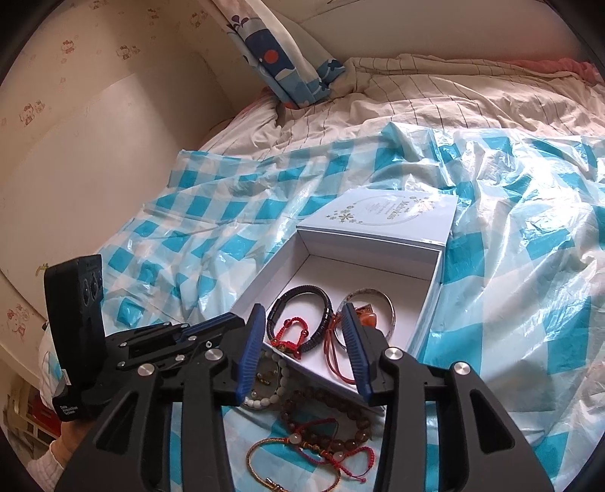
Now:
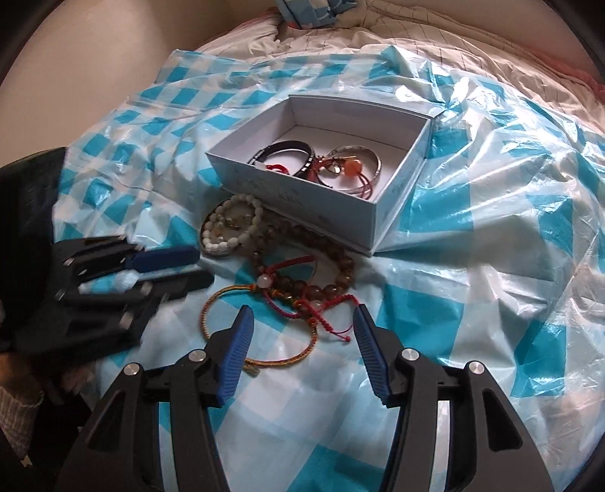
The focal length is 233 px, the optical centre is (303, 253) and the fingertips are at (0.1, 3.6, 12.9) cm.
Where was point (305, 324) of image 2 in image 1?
[331, 467]
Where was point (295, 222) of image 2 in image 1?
[317, 384]
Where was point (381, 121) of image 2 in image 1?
[393, 254]
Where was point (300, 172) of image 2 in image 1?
[318, 332]
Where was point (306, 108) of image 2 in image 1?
[316, 242]
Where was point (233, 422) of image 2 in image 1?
out of view
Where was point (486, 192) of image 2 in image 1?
[500, 327]
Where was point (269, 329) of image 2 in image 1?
[302, 471]
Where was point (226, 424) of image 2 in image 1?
out of view
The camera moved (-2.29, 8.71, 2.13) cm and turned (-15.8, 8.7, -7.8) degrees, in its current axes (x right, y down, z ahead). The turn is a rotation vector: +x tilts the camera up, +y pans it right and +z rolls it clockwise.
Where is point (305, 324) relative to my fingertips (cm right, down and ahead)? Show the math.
In image 1: (331, 467)
Lens distortion: too large to triangulate
Estimated depth ≈ 14.9 cm
Right of the camera ≈ 0.1 cm
Down from the camera ≈ 4.7 cm
From the fingertips = (right, down, depth) - fingertips = (0.1, 4.7, 14.9) - (0.1, 3.6, 12.9) = (0.0, 1.1, 2.0) cm
Between the fingers? no
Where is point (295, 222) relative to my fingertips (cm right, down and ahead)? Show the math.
In image 1: (317, 384)
Lens distortion: too large to triangulate
Estimated depth ≈ 19.0 cm
Right of the camera = (x - centre x) × depth / focal length = (295 - 303) × 19.0 / 233 = -0.7 cm
Down from the camera = (y - centre y) × depth / focal length = (222 - 253) × 19.0 / 233 = -2.5 cm
From the fingertips = (right, down, depth) - fingertips = (-0.7, -2.5, 19.0) - (0.1, 3.6, 12.9) = (-0.8, -6.1, 6.1) cm
Between the fingers? no
